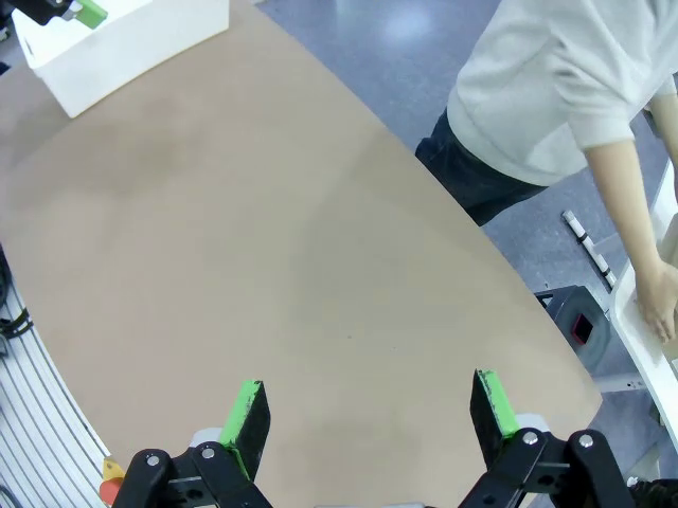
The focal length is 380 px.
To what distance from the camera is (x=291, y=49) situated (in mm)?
595

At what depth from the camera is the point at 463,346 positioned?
49.1cm

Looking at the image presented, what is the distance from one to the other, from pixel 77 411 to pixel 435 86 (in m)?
2.059

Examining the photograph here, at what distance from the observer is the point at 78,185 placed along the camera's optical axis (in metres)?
0.469

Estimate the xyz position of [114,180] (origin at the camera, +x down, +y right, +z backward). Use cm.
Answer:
(-11.9, -32.1, -48.1)

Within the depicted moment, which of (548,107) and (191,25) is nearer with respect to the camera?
(548,107)

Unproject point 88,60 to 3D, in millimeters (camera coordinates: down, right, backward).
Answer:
(-301, -370, -426)

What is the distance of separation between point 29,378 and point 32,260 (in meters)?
0.227

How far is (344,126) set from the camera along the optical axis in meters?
0.560

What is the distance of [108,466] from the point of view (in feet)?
1.405

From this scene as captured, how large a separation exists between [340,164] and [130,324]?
0.360m

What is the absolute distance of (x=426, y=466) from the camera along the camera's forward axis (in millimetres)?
437

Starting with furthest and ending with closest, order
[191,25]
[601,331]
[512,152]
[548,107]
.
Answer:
[601,331]
[512,152]
[191,25]
[548,107]

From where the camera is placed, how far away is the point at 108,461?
1.420 feet

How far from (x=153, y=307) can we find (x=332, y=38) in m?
1.930

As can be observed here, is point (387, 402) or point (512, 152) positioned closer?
point (387, 402)

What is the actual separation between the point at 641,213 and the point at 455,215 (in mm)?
285

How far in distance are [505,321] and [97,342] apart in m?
0.558

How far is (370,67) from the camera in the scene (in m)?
1.839

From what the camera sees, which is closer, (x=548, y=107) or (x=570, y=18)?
(x=570, y=18)

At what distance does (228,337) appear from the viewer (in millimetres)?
448

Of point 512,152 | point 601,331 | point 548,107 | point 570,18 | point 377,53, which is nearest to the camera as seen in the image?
point 570,18

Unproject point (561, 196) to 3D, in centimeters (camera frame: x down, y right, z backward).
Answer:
(-34.3, 115.3, -171.5)
